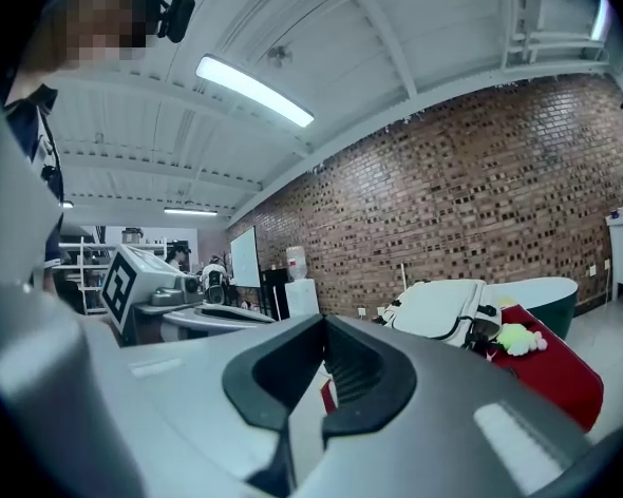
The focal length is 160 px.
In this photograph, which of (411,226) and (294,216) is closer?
(411,226)

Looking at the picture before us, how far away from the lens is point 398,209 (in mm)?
1419

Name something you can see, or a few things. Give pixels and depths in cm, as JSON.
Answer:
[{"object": "backpack", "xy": [446, 307], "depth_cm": 37.3}]

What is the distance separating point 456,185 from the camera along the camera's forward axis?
102.2 cm

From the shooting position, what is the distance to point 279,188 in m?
2.721

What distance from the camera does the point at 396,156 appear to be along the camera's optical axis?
1.371 m

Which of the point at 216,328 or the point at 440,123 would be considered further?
the point at 440,123

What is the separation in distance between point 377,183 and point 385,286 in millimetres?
1119

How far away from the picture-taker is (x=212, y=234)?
4.484 metres

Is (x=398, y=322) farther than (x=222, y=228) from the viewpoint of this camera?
No

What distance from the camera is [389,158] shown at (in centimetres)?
142.9

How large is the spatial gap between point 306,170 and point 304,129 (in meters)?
0.597

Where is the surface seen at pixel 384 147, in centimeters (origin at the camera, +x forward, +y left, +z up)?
(144.1, -79.2, 111.9)

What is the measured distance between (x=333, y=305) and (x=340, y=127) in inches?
97.56

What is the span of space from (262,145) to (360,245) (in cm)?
201.5

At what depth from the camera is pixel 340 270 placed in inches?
76.53

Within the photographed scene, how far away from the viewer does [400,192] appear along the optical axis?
1.388 m

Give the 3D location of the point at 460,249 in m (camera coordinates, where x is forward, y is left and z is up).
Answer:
(1.051, -1.289, -0.025)
